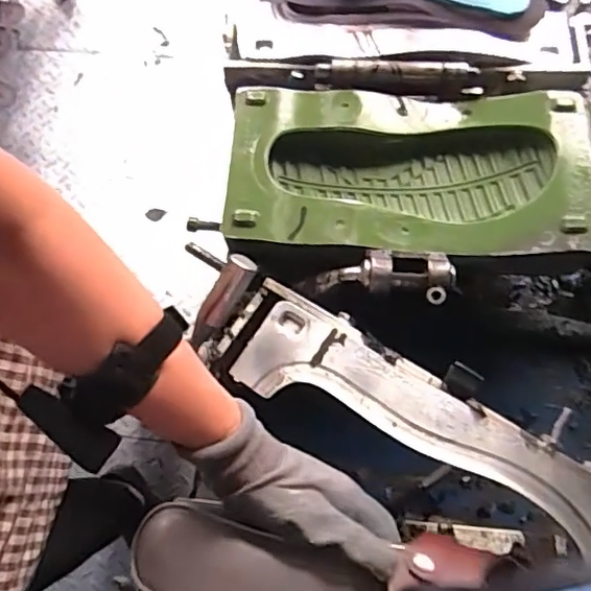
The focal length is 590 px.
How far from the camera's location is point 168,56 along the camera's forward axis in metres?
1.620

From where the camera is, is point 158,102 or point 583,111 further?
point 158,102

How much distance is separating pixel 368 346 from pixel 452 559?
0.167m

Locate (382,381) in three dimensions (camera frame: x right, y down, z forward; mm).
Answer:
(70, 68, 488)

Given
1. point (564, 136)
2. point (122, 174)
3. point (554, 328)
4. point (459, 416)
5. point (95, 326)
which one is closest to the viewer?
point (95, 326)

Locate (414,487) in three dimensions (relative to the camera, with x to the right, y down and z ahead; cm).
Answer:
(11.8, 18.9, 61.1)

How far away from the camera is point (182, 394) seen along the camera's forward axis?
0.397 metres

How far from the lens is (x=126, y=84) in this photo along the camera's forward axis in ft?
5.231

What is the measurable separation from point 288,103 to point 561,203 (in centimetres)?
27.1

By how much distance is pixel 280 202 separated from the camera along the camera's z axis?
0.544 m

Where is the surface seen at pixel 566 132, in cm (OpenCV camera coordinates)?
(25.4, -15.5, 55.0)

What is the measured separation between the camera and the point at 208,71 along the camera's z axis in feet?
5.214

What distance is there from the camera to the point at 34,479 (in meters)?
0.599

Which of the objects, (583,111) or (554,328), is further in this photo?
(554,328)

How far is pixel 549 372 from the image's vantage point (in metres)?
0.650

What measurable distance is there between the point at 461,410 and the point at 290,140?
0.297 metres

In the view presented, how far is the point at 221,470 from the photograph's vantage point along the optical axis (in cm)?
41.8

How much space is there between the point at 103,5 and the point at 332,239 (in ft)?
5.168

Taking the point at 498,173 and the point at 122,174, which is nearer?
the point at 498,173

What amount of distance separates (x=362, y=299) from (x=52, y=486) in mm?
392

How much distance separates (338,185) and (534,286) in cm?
26.2

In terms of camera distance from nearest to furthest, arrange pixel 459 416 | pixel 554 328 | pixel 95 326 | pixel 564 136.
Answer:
1. pixel 95 326
2. pixel 459 416
3. pixel 564 136
4. pixel 554 328

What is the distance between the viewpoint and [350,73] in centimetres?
58.1
